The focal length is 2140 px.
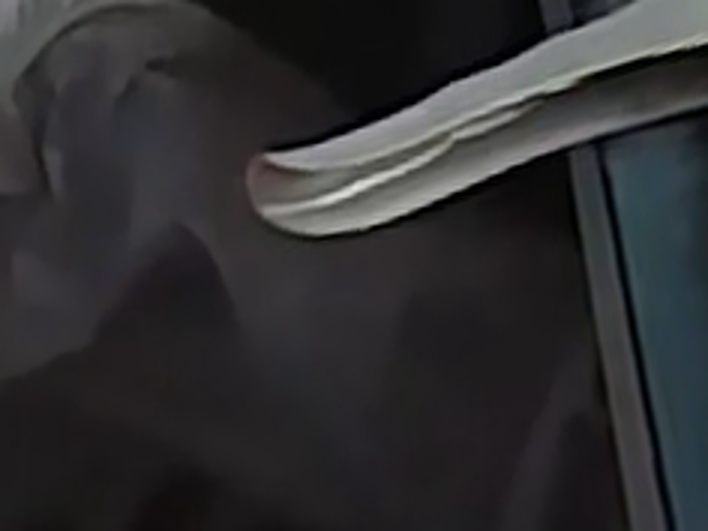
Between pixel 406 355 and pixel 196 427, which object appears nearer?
pixel 406 355

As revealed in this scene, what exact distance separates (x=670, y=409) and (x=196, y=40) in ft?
1.173

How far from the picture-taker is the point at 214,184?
0.663 m

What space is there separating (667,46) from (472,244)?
0.226 m

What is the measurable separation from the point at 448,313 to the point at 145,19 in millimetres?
144

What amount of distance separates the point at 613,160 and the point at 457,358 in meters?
0.248

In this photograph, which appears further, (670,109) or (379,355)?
(379,355)

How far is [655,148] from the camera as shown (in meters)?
0.420

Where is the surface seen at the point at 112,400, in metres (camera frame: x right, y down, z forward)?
(-0.088, 0.049, 0.779)

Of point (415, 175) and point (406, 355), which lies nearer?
point (415, 175)

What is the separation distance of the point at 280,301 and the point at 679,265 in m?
0.303

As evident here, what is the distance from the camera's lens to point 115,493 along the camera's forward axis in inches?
32.27

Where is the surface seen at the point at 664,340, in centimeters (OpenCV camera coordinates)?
(5.6, 1.3, 38.5)

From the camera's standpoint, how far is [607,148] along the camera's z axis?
41.9 cm

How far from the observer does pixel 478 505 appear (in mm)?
700

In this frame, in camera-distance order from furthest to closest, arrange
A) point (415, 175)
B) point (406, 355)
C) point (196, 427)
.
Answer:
1. point (196, 427)
2. point (406, 355)
3. point (415, 175)

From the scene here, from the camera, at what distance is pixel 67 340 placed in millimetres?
754

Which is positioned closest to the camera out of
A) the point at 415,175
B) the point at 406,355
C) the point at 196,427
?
the point at 415,175

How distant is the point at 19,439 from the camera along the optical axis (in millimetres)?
795

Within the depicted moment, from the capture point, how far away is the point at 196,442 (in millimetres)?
790

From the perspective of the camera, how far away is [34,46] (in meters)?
0.700

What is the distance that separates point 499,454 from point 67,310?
0.552 feet

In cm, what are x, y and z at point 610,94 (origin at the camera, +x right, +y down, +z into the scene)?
(4.9, -3.3, 41.1)
